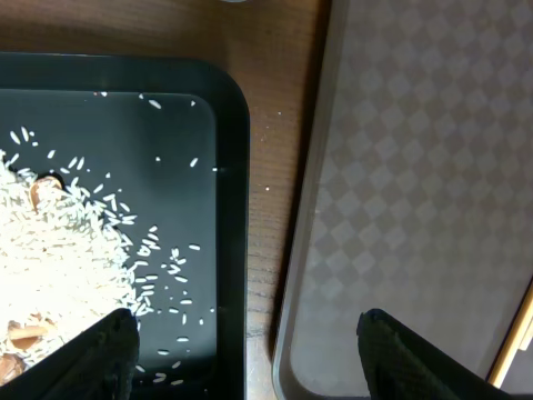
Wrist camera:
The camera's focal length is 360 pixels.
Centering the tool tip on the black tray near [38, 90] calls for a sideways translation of 9.8 cm to the left.
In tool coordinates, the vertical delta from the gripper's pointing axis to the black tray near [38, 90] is 4.4 cm up.
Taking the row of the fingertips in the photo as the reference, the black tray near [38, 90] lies above it.
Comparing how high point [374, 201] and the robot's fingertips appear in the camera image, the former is higher.
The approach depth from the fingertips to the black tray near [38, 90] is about 10.4 cm.
